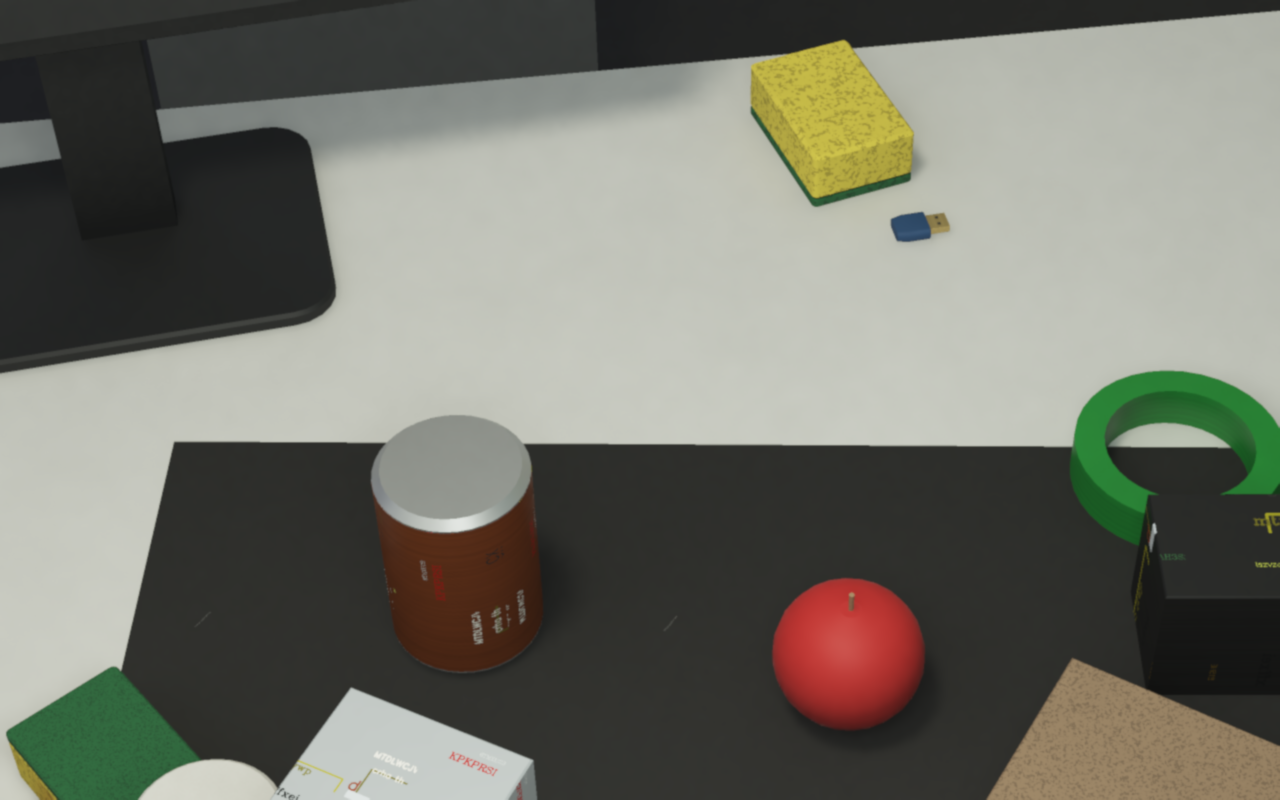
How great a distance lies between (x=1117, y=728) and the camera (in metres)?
1.080

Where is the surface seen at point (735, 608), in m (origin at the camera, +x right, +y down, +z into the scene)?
(0.047, 0.103, 1.202)

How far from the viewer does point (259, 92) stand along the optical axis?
2.418 meters

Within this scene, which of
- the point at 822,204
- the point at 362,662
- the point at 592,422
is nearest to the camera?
the point at 362,662

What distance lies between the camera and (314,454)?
4.210 ft

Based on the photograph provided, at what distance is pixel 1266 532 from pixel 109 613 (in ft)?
1.842

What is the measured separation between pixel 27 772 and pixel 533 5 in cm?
138.8

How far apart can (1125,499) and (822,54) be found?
37.4 centimetres

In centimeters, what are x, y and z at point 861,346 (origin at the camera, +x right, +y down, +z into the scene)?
(12.1, -2.9, 133.1)

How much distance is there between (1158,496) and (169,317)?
1.801ft

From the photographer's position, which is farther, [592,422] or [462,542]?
[592,422]

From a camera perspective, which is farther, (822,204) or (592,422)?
(822,204)

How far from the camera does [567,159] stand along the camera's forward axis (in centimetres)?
144.9

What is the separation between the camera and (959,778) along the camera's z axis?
1127 mm

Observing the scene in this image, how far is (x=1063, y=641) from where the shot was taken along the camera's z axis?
1.182 meters

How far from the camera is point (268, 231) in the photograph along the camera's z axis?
139.5 centimetres

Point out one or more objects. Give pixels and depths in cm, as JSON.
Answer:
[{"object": "can", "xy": [459, 542], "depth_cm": 110.6}, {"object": "sponge", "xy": [831, 123], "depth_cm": 140.7}]

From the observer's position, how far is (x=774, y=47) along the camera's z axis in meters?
2.840
